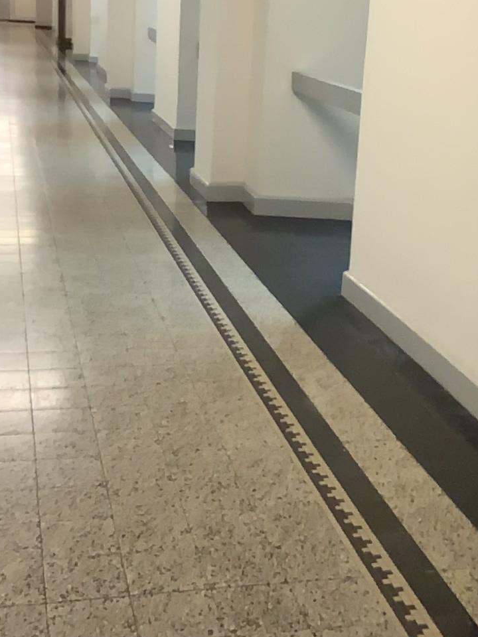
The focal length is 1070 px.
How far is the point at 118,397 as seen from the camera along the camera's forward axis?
3870mm

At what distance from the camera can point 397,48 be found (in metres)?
4.47

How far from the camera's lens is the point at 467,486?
3.31 metres

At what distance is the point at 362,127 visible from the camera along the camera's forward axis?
473 cm

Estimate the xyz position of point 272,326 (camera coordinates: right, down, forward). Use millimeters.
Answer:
(148, 36, 4675)

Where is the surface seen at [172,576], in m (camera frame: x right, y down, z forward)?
(-0.17, 0.65, 2.75)

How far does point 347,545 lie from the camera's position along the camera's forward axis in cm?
293

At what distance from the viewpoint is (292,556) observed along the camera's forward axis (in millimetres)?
2869

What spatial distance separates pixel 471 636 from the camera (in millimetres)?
2552

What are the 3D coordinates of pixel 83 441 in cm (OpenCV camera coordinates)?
(-50, 40, 349)

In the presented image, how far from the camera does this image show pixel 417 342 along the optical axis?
446cm

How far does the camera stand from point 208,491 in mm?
3206
